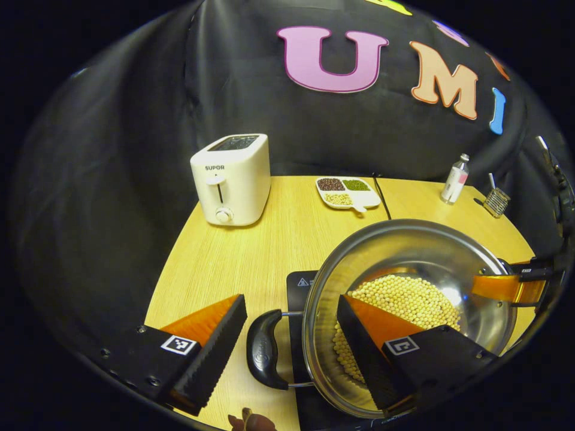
depth from camera for the point at (256, 129)
No need to be exact. Answer in a sentence. Answer: In camera coordinates, the point at (256, 129) has a depth of 53 cm.
Tell me which of the point at (430, 181) and the point at (179, 247) is more distant from the lens. Answer in a sentence. Answer: Measured from the camera, the farther of the point at (430, 181) and the point at (179, 247) is the point at (430, 181).
Depth estimate for the point at (185, 173), please. No need to be exact. Answer in a sentence. Answer: From the lens, the point at (185, 173) is about 50 cm away.
What's the range from the camera to the point at (260, 133)? No need to be exact. Tell me briefly. Answer: The depth of the point at (260, 133) is 55 cm.
How much distance separates the camera from the point at (221, 105)? No need to be exact. Tell me briefly. Answer: The depth of the point at (221, 105) is 45 cm.
